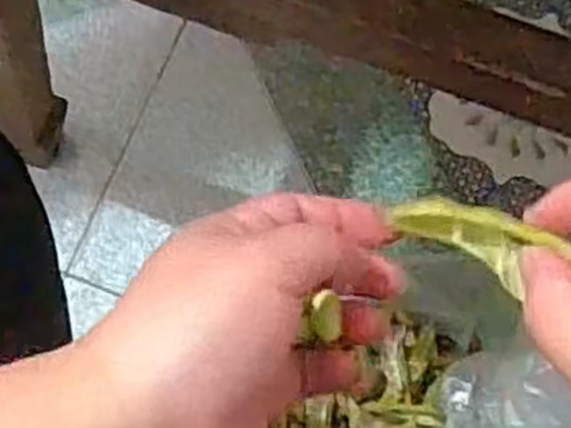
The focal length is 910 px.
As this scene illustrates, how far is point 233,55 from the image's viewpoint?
0.791 m

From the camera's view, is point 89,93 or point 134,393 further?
point 89,93

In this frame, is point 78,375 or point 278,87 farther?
point 278,87

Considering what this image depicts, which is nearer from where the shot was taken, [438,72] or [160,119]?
[438,72]

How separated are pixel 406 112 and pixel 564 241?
0.514m

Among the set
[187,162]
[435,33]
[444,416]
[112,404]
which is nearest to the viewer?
[112,404]

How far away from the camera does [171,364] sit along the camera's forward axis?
0.778 feet

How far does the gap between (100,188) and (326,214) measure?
45.7 cm

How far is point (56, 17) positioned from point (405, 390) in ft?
1.393

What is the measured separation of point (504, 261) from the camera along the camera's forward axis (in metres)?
0.301

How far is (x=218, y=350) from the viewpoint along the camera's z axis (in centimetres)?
24.2

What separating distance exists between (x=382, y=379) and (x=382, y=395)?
12mm

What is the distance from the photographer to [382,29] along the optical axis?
411 millimetres

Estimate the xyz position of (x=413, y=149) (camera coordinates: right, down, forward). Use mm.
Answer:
(109, -55, 782)

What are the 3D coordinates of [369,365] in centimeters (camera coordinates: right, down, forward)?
(6.2, 11.2, 67.5)

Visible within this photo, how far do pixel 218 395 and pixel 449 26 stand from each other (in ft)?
0.732

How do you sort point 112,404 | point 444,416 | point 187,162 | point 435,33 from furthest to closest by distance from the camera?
point 187,162 → point 444,416 → point 435,33 → point 112,404

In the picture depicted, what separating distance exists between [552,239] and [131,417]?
0.469ft

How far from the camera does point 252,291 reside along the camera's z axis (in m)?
0.248

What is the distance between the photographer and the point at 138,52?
0.783 metres

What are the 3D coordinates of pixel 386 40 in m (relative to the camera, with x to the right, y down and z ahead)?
(0.045, -0.078, 0.412)

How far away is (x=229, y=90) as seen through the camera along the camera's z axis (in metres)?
0.784

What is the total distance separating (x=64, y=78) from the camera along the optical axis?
765 millimetres
